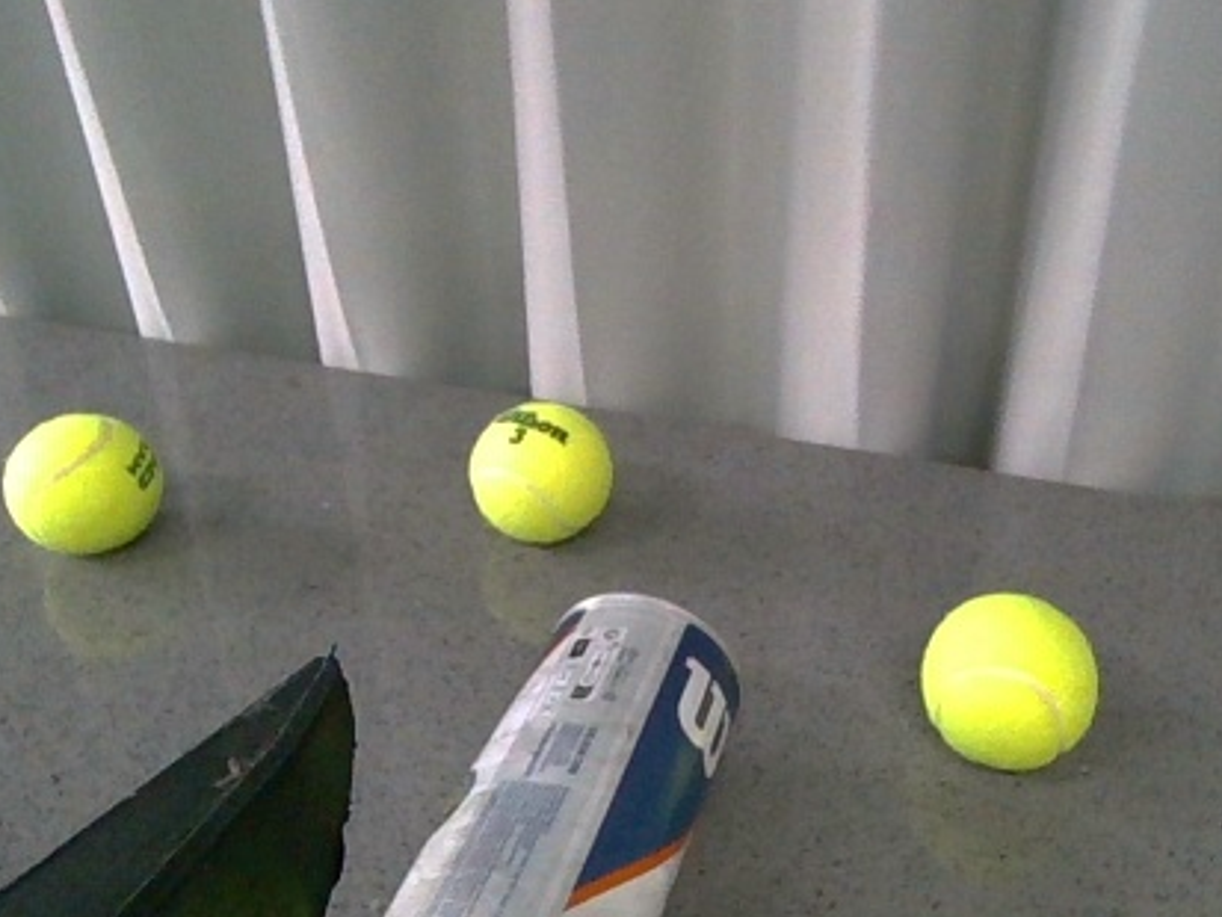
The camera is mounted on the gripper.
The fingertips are 28.2 centimeters off the tabletop.
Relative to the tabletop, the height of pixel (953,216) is 13.7 centimeters.
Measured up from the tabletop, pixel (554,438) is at 6.2 centimeters.
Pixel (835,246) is 11.9 centimeters above the tabletop.
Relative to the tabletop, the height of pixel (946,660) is 4.8 centimeters.
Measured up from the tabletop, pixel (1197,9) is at 25.3 centimeters.
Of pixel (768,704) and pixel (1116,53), pixel (1116,53) is higher.
